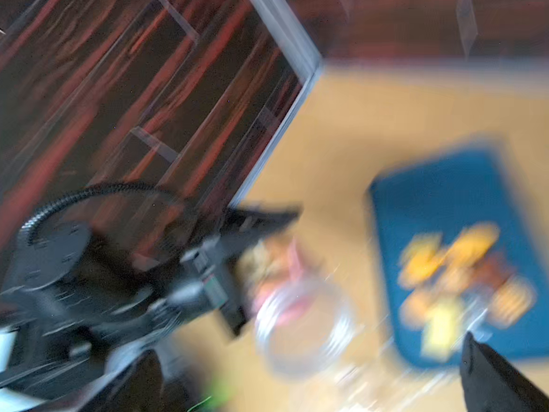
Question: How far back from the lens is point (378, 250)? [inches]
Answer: 20.3 in

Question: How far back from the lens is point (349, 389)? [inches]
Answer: 18.2 in

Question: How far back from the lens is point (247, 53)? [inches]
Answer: 30.9 in

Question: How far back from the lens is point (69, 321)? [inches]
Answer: 11.1 in

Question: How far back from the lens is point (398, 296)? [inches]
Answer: 18.2 in

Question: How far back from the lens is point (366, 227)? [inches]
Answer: 21.6 in

